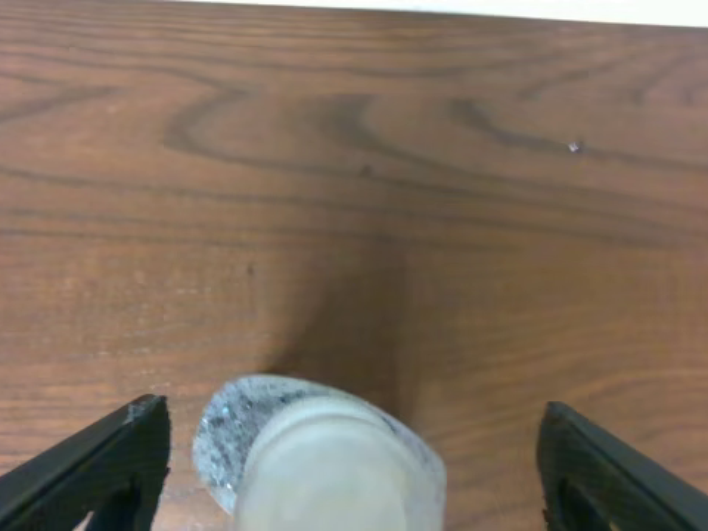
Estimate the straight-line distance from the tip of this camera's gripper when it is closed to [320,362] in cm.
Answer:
15.3

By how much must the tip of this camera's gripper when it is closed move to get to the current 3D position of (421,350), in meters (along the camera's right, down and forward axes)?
(0.037, 0.010, 0.157)

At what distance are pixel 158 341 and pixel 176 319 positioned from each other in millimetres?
14

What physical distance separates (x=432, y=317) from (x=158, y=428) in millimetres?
184

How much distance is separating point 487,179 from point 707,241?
136 mm

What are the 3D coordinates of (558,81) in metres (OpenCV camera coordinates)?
(0.129, -0.117, 0.303)

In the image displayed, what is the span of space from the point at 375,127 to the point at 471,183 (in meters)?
0.065

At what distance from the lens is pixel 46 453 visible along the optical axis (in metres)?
0.068

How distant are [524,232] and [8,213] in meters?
0.283

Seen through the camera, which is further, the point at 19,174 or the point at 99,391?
the point at 19,174

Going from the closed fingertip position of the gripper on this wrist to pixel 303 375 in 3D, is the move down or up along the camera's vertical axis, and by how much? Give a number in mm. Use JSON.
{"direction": "down", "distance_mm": 21}

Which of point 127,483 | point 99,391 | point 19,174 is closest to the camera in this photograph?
point 127,483

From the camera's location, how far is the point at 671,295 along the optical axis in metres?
0.273

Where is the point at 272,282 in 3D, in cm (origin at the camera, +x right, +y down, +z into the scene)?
(-4.4, 0.9, 25.4)

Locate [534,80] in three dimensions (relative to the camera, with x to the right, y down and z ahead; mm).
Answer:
(114, -117, 302)

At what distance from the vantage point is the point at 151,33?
286mm

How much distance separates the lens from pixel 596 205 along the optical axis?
0.929 ft

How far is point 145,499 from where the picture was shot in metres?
0.086

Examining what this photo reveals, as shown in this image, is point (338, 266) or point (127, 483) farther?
point (338, 266)

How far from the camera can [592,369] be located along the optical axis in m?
0.258

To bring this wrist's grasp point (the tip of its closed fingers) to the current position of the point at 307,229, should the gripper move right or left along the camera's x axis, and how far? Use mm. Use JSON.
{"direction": "left", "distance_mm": 24}

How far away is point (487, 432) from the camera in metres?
0.245

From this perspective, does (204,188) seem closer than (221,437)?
No

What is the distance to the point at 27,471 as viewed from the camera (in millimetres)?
63

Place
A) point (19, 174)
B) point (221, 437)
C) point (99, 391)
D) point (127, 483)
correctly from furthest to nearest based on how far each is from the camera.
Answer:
point (19, 174)
point (99, 391)
point (221, 437)
point (127, 483)

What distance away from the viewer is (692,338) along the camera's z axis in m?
0.267

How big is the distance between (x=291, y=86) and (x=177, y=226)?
10.7 cm
